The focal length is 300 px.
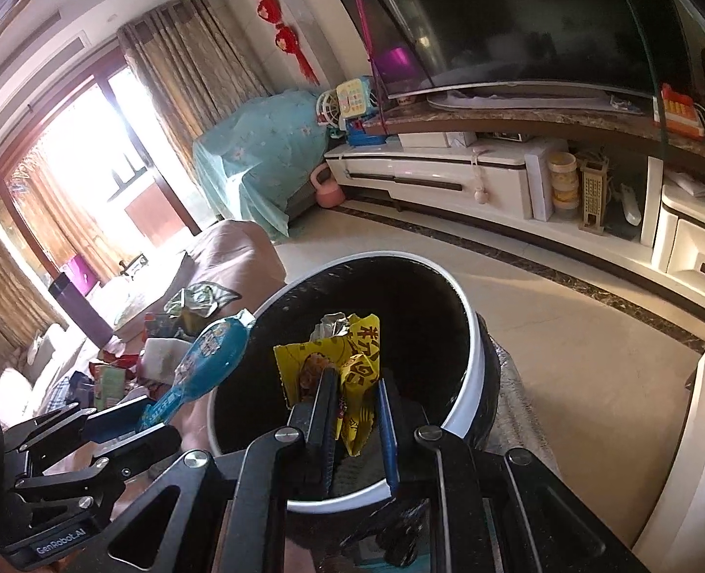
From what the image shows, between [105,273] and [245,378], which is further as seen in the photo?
[105,273]

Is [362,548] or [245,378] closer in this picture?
[362,548]

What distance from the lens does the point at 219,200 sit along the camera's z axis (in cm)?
195.7

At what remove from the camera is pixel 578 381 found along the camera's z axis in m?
0.49

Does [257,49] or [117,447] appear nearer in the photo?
[117,447]

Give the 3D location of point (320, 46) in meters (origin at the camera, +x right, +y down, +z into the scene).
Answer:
(-0.181, -1.388, 1.312)

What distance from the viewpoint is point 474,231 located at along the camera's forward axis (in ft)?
3.35

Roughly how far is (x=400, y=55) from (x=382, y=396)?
129.1cm

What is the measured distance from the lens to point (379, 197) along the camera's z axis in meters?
1.42

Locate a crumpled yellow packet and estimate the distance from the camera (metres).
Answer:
(348, 384), 0.107 metres

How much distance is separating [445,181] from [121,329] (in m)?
1.02

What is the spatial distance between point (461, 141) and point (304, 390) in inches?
38.92

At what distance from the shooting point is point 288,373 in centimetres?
12.3

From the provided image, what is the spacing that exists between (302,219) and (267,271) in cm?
137.5

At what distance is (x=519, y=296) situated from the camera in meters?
0.74

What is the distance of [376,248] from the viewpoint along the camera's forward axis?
3.973ft

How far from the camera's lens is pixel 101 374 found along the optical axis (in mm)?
249

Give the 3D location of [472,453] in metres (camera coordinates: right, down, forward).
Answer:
(0.033, 0.046, 0.069)
